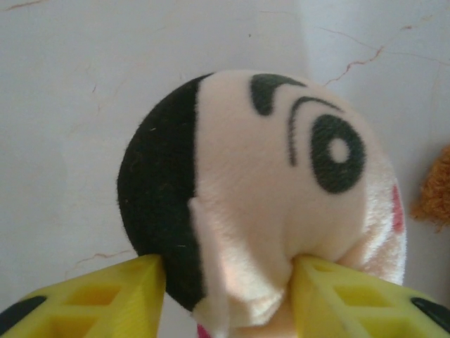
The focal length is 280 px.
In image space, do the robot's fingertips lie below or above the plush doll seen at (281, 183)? below
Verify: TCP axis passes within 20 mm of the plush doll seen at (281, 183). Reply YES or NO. NO
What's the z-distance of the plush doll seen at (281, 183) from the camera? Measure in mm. roughly 82 mm
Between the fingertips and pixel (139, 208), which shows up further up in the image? pixel (139, 208)
